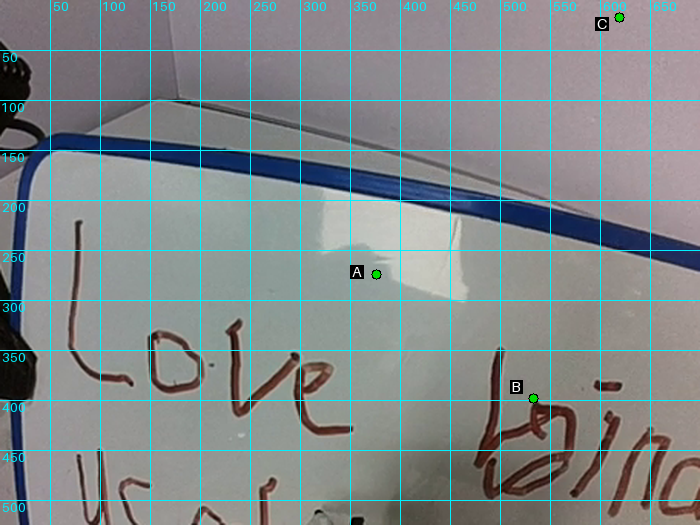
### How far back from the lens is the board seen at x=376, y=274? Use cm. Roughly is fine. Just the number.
13

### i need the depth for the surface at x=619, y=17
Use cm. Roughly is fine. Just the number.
43

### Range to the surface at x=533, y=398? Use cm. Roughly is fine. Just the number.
12

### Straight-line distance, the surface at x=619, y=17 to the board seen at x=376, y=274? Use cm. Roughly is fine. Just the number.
46

